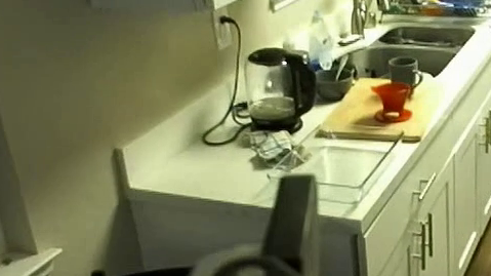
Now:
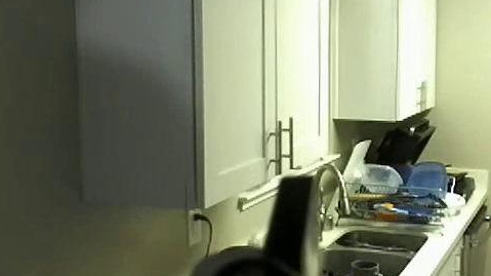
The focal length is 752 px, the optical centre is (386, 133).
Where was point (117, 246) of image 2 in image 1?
[137, 54]
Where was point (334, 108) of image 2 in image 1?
out of view
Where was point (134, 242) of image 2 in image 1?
[156, 49]
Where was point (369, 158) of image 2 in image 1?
out of view
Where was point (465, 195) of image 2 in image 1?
out of view
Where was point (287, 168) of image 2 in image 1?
out of view
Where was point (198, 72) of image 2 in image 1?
out of view
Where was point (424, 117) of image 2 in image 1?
out of view
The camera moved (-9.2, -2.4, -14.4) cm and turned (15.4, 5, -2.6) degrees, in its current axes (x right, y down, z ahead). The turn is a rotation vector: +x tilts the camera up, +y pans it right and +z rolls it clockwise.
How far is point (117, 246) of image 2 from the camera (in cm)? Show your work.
Same point in image 1: (137, 54)
Lens distortion: small
Corrected for the turn = (137, 54) rotated by (-15.4, -5, 2.6) degrees = (59, 245)
Parallax in x = 59 - 117 = -58 px
Pixels from centre = 59 - 386 = -327 px
Depth = (focal length * move right - pixels from centre * move ahead) / parallax = (752 * (-9.2) - (-327) * (-14.4)) / (-58) = (-6918.4 - 4708.8) / (-58) = -11627.2 / (-58) = 200.5 cm
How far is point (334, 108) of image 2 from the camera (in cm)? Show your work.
Same point in image 1: out of view, so can't triangulate
Depth ≈ 370.1 cm
